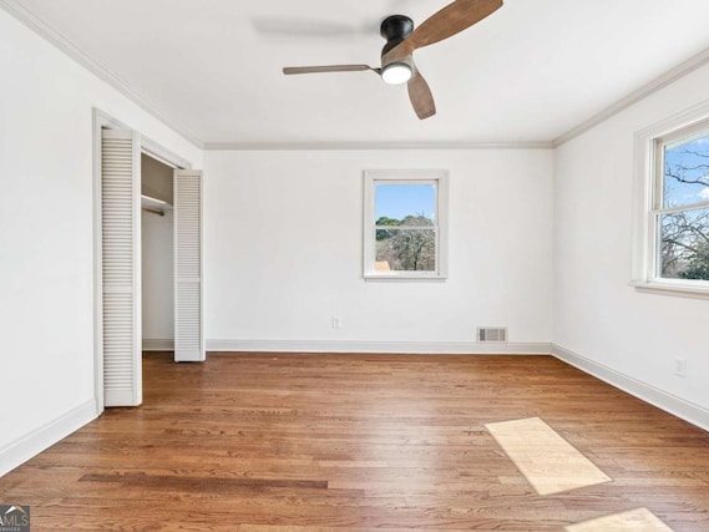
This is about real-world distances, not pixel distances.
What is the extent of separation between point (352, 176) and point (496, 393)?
276 cm

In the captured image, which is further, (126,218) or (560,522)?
(126,218)

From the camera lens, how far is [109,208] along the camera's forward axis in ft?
8.13

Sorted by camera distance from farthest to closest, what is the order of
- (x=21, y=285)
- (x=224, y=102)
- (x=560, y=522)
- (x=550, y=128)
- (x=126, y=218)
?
(x=550, y=128) → (x=224, y=102) → (x=126, y=218) → (x=21, y=285) → (x=560, y=522)

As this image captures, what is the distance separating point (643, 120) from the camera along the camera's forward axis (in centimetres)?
279

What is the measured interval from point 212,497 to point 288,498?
1.20 feet

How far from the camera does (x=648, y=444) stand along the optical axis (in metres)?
2.14

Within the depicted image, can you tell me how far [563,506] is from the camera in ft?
5.25

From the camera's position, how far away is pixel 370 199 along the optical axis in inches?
161

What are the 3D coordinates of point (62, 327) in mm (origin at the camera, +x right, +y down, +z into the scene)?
(-1853, 387, 2125)

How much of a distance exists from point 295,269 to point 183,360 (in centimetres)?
160

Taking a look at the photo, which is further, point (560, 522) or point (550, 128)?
point (550, 128)

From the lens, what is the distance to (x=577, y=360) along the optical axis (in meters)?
3.62

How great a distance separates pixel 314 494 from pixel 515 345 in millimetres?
3222

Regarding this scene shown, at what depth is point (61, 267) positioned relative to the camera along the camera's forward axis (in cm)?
211

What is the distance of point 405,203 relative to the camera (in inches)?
166

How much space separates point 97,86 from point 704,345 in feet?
15.1

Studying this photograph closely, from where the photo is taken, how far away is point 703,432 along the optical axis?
227cm

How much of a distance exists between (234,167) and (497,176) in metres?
3.16

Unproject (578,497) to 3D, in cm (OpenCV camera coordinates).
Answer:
(108, 112, 166)

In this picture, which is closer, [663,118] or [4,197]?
[4,197]

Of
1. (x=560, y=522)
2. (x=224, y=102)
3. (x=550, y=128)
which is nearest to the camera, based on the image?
(x=560, y=522)

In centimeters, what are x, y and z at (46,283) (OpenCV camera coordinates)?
(-184, 10, 200)
